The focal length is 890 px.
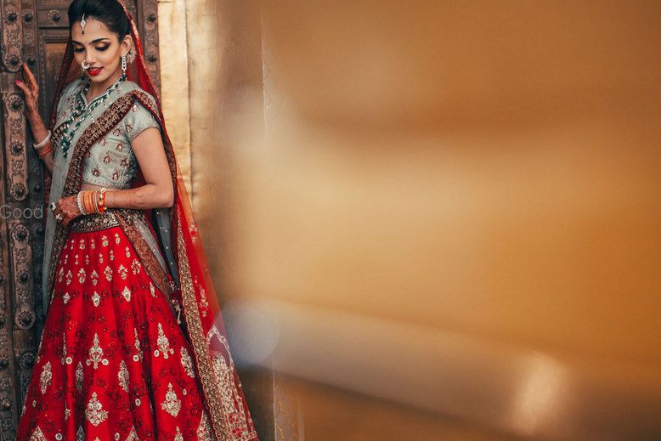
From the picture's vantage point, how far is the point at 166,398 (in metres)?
2.43

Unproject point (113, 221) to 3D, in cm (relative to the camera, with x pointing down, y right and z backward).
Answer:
(0, -61, -246)

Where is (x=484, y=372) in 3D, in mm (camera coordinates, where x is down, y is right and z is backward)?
(401, 406, -2350)

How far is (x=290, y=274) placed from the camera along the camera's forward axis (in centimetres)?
270

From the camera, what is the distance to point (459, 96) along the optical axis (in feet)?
7.75

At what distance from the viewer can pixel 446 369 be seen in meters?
2.45

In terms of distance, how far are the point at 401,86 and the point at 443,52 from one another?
0.53 feet

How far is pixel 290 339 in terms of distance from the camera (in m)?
2.71

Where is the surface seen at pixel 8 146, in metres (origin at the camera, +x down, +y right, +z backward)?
(-0.22, -0.94, -2.56)

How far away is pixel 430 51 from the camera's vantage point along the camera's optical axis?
2.42 meters

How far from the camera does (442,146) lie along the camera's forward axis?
243 centimetres

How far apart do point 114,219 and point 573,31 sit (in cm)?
130

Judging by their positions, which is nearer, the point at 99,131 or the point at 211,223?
the point at 99,131

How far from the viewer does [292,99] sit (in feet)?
8.69

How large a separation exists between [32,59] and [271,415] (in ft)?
4.21

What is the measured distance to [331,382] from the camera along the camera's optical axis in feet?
8.86

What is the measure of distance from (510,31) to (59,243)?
1.36m

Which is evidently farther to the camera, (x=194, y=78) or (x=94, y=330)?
(x=194, y=78)

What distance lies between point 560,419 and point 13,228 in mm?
1619

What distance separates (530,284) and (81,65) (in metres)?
1.34
